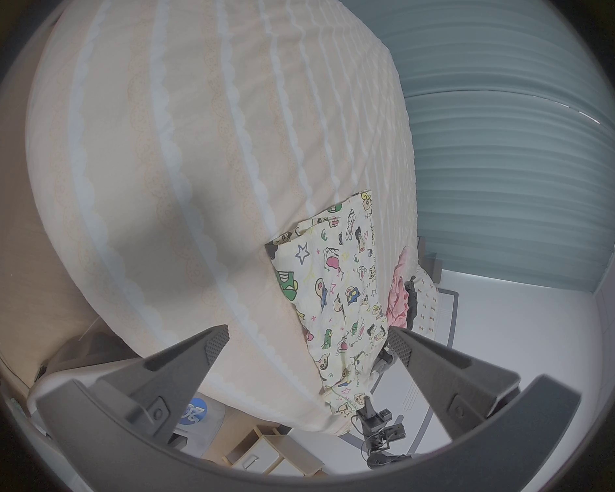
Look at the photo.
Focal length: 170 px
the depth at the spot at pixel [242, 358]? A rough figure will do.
The distance from the camera to the spot at pixel [242, 358] is 18 centimeters.

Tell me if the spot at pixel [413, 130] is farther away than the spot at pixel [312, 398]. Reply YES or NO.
YES

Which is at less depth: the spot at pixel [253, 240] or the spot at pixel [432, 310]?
Checking the spot at pixel [253, 240] against the spot at pixel [432, 310], the one with less depth is the spot at pixel [253, 240].

